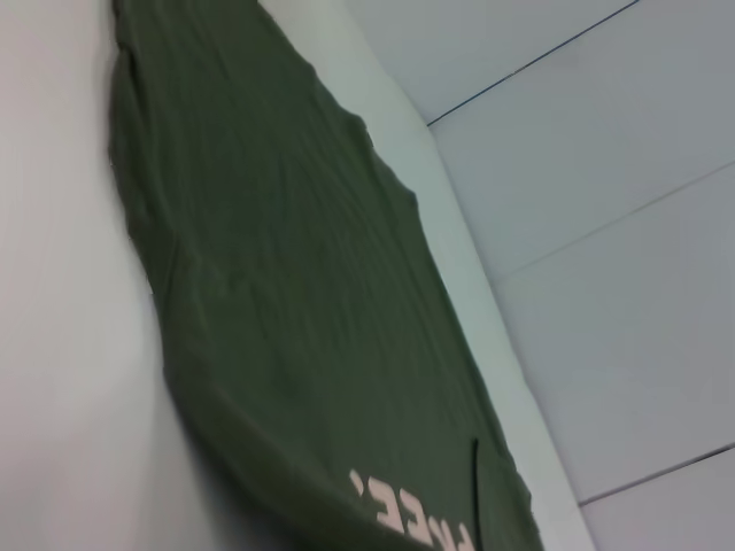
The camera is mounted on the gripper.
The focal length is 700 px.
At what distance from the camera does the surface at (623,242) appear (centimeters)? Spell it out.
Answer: one hundred ten centimetres
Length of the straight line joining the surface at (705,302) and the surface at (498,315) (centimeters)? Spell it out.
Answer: thirty centimetres
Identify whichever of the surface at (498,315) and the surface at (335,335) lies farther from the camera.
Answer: the surface at (498,315)
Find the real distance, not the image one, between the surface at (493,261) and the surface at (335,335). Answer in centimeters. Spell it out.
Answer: seventy-nine centimetres
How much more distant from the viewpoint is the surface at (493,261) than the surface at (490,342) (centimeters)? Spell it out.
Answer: twenty-five centimetres
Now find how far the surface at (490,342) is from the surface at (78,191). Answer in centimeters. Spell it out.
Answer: seventy-three centimetres
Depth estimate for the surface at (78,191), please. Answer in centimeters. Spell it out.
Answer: thirty centimetres
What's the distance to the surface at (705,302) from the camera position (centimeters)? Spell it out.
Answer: one hundred centimetres
